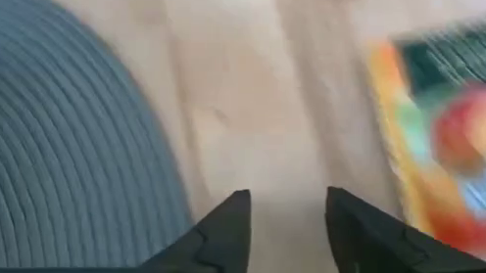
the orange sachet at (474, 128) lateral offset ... Right by 6 cm
